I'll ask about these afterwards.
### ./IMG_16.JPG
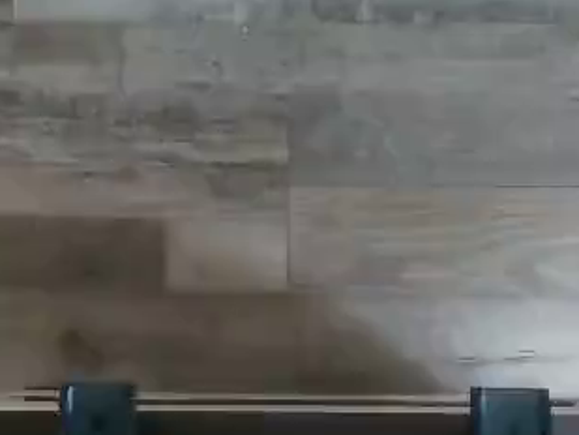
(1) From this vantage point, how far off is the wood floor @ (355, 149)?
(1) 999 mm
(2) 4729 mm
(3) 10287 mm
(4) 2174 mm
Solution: 1
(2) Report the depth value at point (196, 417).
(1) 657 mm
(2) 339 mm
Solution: 1
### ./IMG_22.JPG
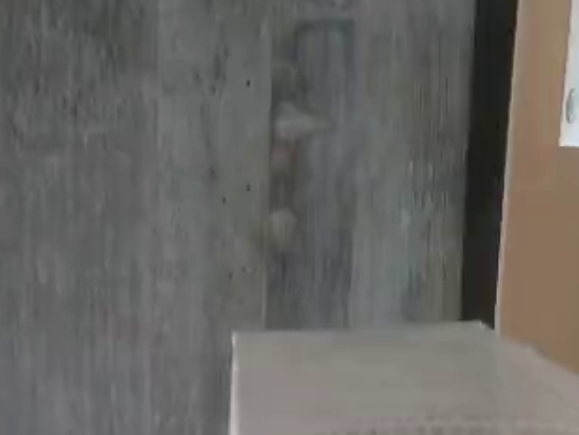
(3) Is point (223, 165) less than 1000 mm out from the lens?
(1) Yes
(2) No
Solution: 1
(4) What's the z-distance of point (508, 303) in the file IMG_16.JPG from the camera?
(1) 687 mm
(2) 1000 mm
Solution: 2
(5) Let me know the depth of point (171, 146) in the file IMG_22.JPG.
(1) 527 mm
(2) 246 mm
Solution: 1
